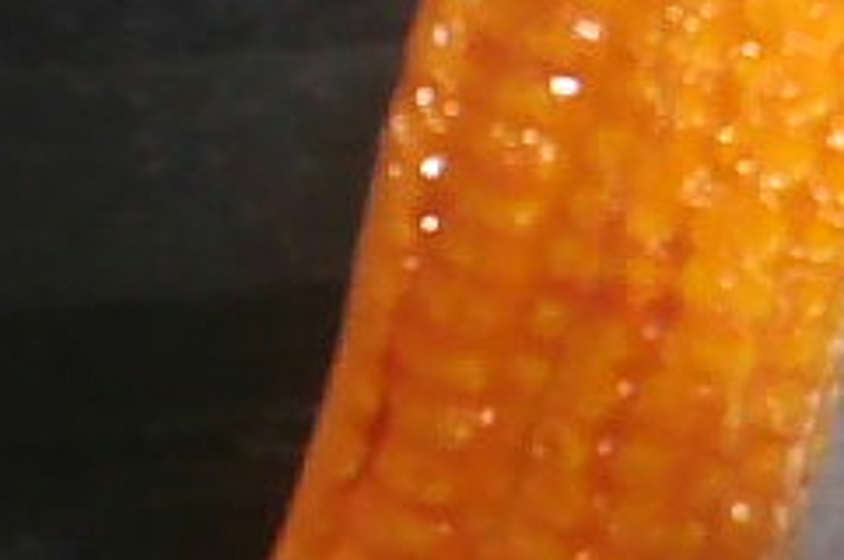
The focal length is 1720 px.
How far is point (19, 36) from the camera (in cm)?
16.2
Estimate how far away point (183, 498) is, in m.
0.166
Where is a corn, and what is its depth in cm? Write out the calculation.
Location: (663, 103)
Endpoints: (352, 292), (827, 426)
Size in the image = sqrt((827 - 352)**2 + (426 - 292)**2) = 494 px
Actual size ~ 3.7 cm
Distance = focal length * actual size / size in the image = 1720 * 3.7 / 494 = 12.9 cm
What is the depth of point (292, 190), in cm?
16.2
